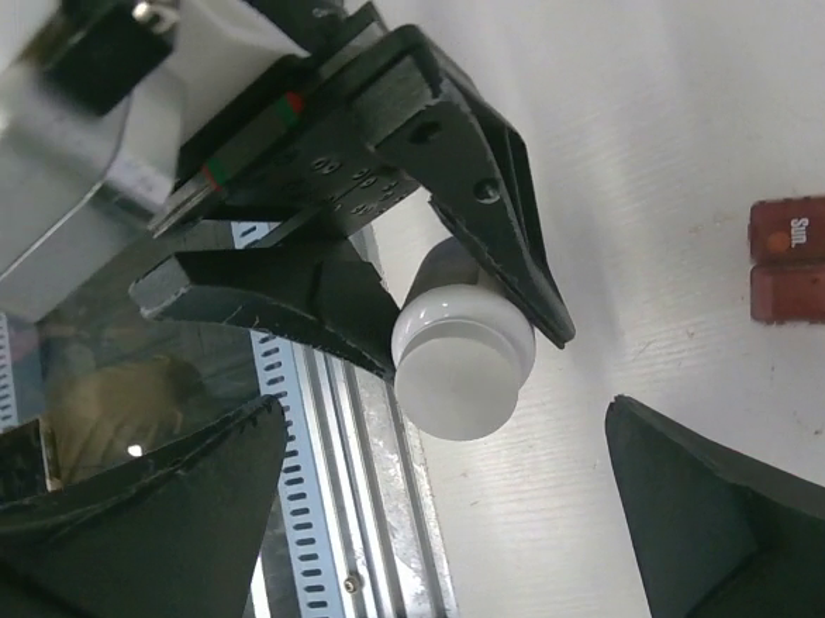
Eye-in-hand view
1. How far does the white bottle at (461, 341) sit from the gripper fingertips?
Approx. 2.3 centimetres
